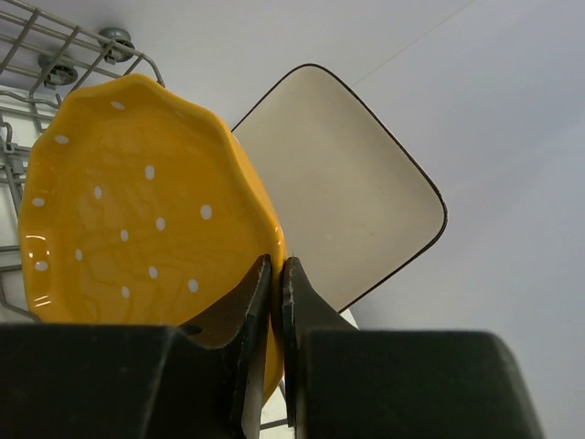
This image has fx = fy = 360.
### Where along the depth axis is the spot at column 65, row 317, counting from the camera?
Looks like 0.203 meters.

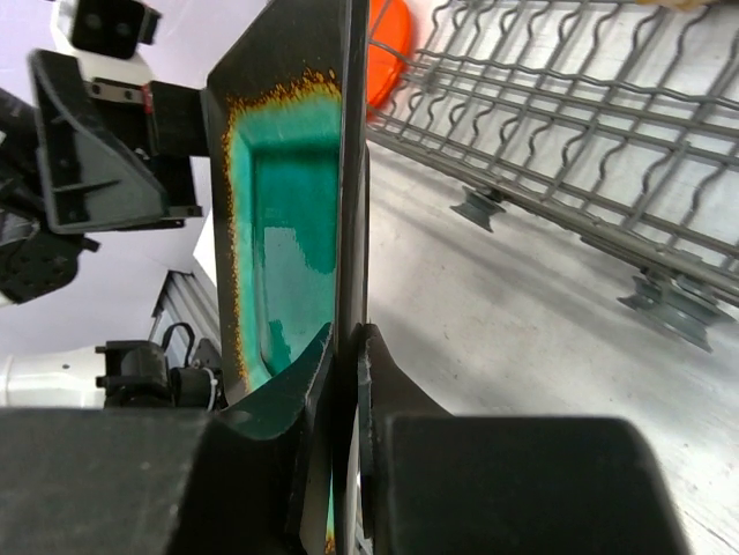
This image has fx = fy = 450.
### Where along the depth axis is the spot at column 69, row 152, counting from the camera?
Looks like 0.256 meters.

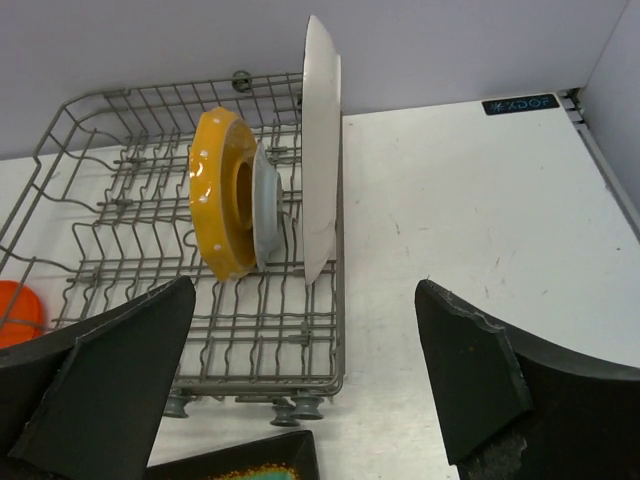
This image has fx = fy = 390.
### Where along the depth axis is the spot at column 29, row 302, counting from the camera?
Looks like 0.499 meters.

